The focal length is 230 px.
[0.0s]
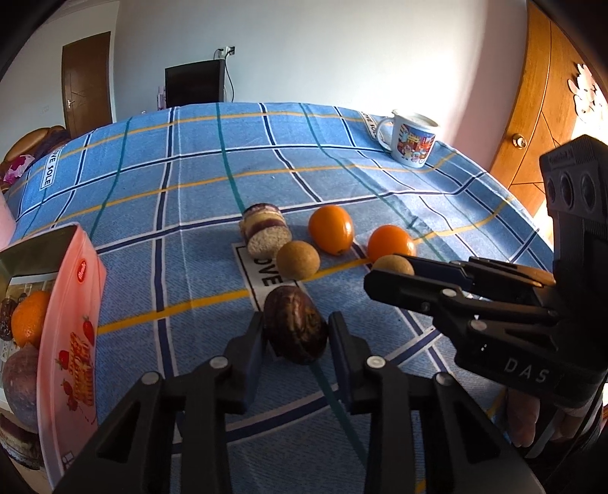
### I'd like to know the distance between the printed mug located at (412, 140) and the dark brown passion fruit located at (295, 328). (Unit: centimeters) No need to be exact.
40

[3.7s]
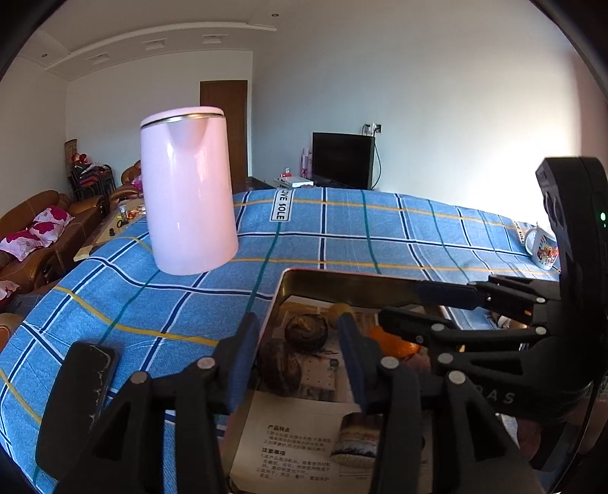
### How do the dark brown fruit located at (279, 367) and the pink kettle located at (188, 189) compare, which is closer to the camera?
dark brown fruit

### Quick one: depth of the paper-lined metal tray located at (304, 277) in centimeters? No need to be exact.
23

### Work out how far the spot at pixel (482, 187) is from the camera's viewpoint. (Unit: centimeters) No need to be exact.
95

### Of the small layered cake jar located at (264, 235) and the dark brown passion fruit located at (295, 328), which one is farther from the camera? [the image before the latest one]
small layered cake jar

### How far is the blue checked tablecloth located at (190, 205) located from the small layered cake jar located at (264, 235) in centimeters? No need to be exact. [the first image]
10

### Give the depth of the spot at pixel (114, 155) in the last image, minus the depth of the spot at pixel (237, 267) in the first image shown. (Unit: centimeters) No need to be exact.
248

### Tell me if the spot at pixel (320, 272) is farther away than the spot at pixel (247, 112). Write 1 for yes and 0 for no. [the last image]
0

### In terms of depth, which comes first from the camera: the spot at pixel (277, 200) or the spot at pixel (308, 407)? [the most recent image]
spot at pixel (308, 407)

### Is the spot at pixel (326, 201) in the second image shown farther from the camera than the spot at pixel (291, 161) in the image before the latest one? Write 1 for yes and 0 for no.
1

